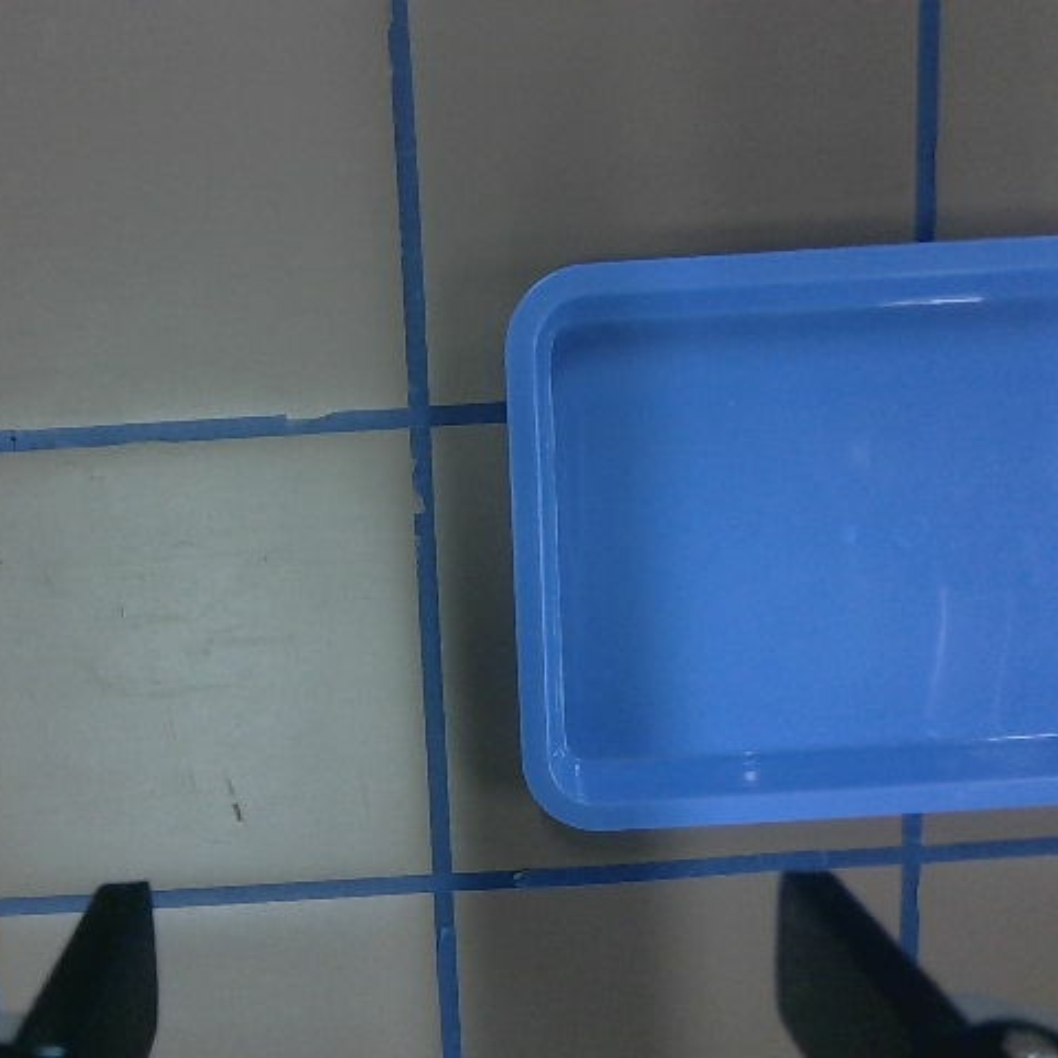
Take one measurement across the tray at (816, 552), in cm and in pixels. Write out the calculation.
Physical span: about 26.5 cm
Edges: (788, 253), (814, 819)
Apparent span = sqrt((814 - 788)^2 + (819 - 253)^2) = 567 px
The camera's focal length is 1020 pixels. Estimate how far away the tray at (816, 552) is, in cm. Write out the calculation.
Depth = focal length * physical span / apparent span = 1020 * 26.5 / 567 = 47.7 cm
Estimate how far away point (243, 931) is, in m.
0.530
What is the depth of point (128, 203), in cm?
47.8
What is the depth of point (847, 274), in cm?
45.0
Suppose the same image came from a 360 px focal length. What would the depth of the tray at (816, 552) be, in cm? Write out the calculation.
Depth = focal length * physical span / apparent span = 360 * 26.5 / 567 = 16.8 cm
